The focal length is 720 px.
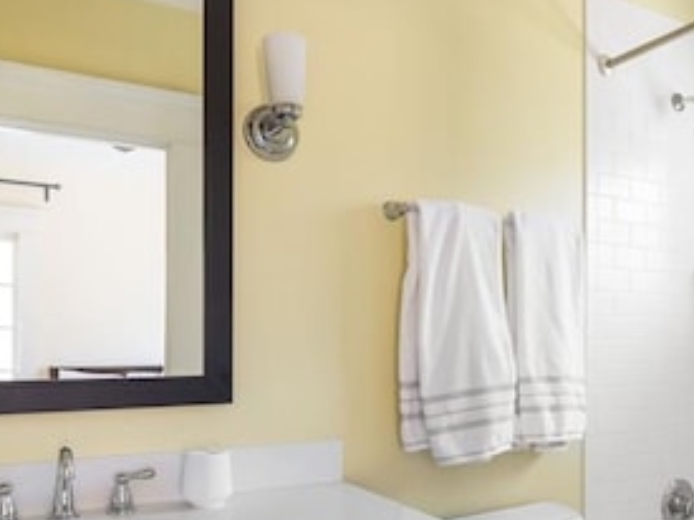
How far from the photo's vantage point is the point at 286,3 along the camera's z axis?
1.82m

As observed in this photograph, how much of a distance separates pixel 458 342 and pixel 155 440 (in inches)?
29.8

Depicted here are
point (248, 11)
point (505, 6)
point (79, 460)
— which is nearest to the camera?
point (79, 460)

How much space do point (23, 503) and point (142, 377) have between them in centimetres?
33

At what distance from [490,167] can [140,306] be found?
101cm

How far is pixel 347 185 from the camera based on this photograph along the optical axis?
183cm

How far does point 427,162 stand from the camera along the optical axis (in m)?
1.94

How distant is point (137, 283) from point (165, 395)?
242mm

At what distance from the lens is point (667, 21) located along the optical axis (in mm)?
2405

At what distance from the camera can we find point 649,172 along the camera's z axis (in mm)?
2308

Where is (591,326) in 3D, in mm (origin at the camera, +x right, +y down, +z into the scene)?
(754, 205, 2123)

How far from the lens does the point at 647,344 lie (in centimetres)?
222

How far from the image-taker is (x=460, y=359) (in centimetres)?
178

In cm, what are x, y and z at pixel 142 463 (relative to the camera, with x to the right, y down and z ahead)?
(-43, 43, 152)

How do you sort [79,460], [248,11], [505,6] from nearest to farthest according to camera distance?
[79,460], [248,11], [505,6]

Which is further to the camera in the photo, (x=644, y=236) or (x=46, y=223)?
(x=644, y=236)

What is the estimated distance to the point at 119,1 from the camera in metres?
1.66

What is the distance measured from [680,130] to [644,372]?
2.72 ft

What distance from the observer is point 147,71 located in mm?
1671

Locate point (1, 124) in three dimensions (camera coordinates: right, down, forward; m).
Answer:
(-0.66, -0.25, 1.54)

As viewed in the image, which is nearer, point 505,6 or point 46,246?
point 46,246

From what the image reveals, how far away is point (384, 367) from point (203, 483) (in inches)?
22.0
